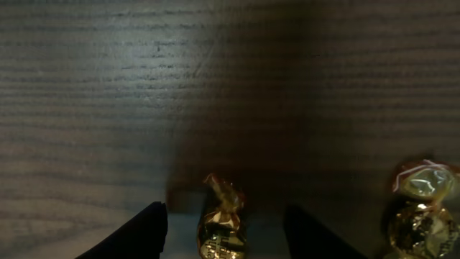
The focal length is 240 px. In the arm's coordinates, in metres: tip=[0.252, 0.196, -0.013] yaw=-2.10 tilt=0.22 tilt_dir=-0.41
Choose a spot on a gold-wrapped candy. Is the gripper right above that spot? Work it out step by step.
Gold-wrapped candy: pixel (221, 225)
Where the gripper would land: (229, 204)
Offset right in the picture: about -0.003 m
Offset up in the picture: about -0.004 m
Picture right, in the arm's axes = (cos(yaw), sin(yaw)) = (cos(-2.10), sin(-2.10)) = (-0.505, -0.863)
Picture up, in the arm's axes = (-sin(yaw), cos(yaw)) = (0.863, -0.505)
Move = offset right * picture right + offset up * picture up = -0.003 * (-0.505, -0.863) + (-0.004) * (0.863, -0.505) = (-0.002, 0.005) m
Goal = tip + move = (0.252, 0.196) + (-0.002, 0.005) = (0.250, 0.201) m
Length of the move = sqrt((-0.002)^2 + 0.005^2) = 0.005 m
Lined up (within 0.02 m)? 0.005 < 0.02, so yes
